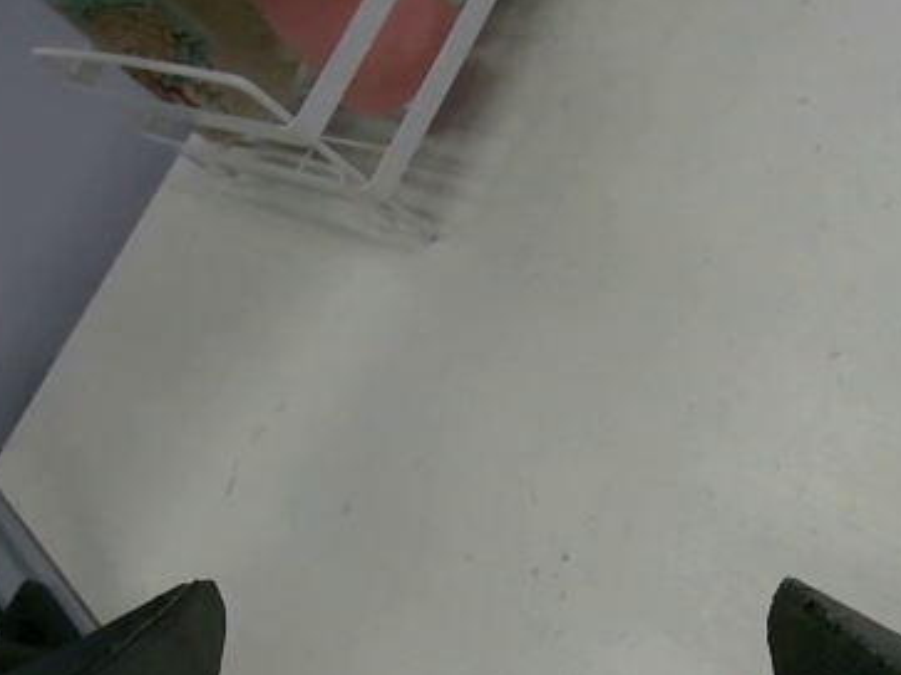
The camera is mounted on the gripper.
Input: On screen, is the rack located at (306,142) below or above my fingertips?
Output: above
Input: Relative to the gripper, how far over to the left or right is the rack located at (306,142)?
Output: 8.9 cm left
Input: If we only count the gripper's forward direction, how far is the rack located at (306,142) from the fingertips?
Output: ~32.6 cm
